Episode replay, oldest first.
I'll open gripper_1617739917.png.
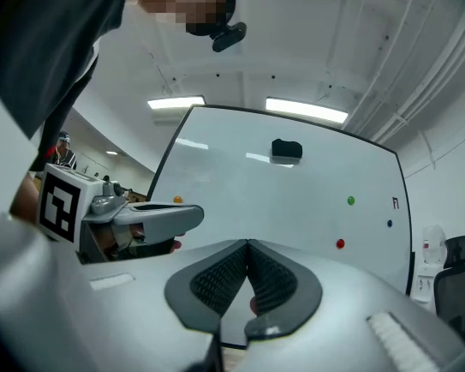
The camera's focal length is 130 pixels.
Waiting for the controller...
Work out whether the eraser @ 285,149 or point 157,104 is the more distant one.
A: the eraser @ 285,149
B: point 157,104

B

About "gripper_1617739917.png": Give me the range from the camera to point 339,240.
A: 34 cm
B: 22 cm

A

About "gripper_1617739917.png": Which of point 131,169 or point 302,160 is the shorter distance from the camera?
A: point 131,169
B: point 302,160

B

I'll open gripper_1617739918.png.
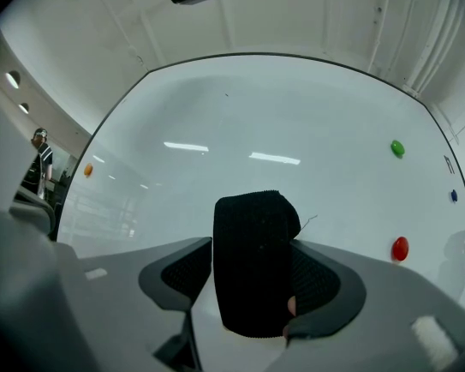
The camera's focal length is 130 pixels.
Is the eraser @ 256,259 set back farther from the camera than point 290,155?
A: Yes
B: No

B

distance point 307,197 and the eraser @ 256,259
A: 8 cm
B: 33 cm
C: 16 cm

A

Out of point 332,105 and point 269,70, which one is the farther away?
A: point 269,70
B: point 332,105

A

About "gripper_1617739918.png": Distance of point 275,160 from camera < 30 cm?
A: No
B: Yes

B

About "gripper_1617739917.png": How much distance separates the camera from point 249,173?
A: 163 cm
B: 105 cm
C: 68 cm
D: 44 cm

D

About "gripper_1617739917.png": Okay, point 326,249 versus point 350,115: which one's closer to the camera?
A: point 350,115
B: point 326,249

B

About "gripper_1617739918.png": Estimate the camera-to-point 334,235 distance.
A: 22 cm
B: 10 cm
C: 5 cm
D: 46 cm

B

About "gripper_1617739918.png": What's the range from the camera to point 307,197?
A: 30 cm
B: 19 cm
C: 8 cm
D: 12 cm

D

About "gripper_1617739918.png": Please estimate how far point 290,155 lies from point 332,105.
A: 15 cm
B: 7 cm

A

